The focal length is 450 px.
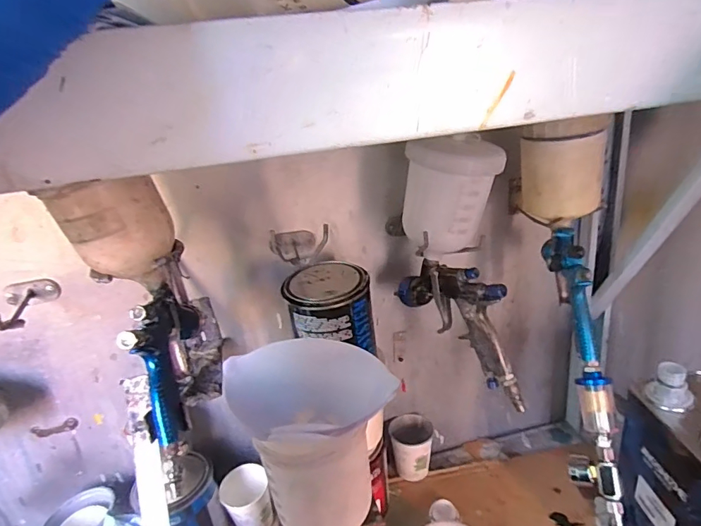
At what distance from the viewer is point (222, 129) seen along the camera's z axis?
0.569 feet

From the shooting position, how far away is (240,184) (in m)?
0.580

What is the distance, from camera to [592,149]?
496mm

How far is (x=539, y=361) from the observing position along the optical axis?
2.609 ft

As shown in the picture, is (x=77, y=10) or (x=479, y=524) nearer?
(x=77, y=10)

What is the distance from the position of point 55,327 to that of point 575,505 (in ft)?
2.562

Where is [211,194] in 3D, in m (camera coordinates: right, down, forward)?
(-0.175, -0.085, 0.571)

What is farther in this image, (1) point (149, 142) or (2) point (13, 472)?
(2) point (13, 472)

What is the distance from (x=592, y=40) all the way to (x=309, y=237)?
452mm

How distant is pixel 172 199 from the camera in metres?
0.551

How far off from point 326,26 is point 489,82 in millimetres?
72

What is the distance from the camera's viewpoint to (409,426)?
2.478ft

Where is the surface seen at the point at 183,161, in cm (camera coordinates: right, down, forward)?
(-6.4, -3.9, 17.5)

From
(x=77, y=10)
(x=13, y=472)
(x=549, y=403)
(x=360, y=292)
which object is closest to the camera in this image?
(x=77, y=10)

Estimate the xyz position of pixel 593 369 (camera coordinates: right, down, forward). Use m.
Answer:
(0.270, 0.119, 0.506)

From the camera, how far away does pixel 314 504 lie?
378mm

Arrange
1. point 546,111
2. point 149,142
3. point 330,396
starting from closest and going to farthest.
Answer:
point 149,142
point 546,111
point 330,396

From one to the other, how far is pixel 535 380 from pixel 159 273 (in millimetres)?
651

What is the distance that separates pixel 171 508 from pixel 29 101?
1.939 feet

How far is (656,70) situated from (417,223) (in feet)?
1.057

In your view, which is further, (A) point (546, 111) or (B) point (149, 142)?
(A) point (546, 111)

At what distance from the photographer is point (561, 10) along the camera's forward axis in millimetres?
185

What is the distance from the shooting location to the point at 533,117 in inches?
7.84
